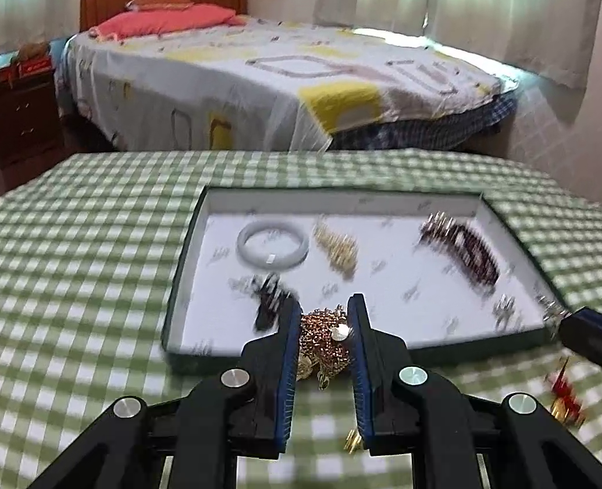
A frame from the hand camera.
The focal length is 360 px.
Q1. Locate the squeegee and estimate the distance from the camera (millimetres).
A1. I don't see the squeegee anywhere in the frame.

Q2. Locate the checked tablecloth and estimate the distance from the camera (millimetres).
A2. (29, 296), 267 millimeters

